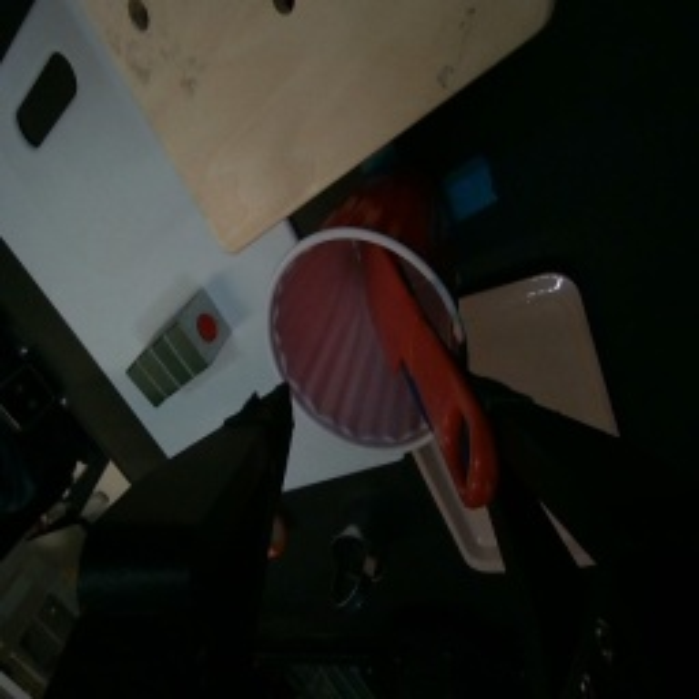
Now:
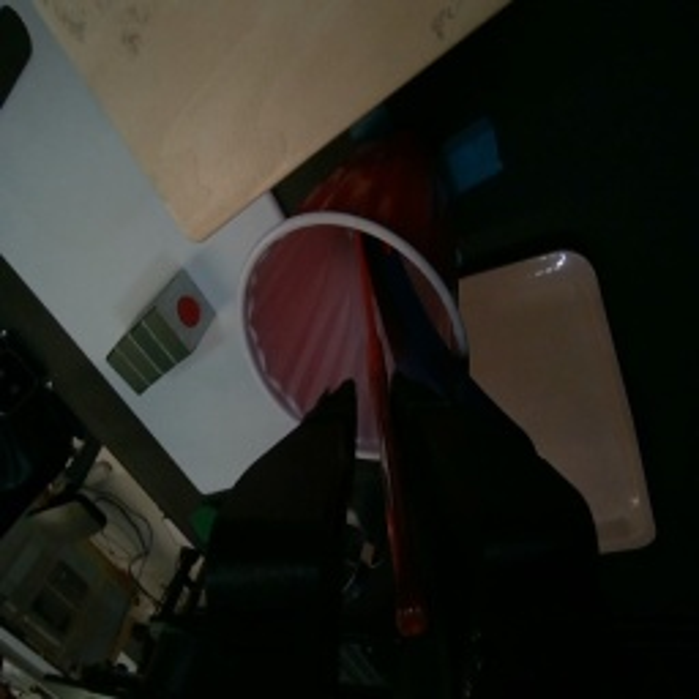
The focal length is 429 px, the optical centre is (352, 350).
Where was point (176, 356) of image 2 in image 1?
[193, 369]
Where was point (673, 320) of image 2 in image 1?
[650, 338]
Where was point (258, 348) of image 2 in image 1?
[280, 351]
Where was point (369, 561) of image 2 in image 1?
[372, 574]
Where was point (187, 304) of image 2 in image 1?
[205, 321]
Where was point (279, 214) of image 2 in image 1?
[295, 238]
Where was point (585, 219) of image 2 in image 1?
[570, 245]
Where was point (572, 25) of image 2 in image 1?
[554, 79]
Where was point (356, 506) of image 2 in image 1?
[358, 520]
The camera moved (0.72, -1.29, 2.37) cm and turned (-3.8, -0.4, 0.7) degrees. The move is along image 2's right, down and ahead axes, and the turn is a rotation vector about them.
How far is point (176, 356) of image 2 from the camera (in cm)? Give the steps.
Match in image 1: (193, 369)
Lens distortion: small
Without the rotation = (193, 369) rotated by (3.8, 0.4, -0.7) degrees = (197, 342)
Parallax in x = 197 - 176 = 21 px
Pixels from centre = 197 - 352 = -155 px
Depth = (focal length * move right - pixels from centre * move ahead) / parallax = (429 * 0.72 - (-155) * 2.37) / 21 = (308.88 - (-367.35)) / 21 = 676.23 / 21 = 32.2 cm
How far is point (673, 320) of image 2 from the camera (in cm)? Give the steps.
Match in image 1: (650, 338)
Lens distortion: small, but non-square pixels can throw off triangulation
Depth by eye ≈ 23.8 cm
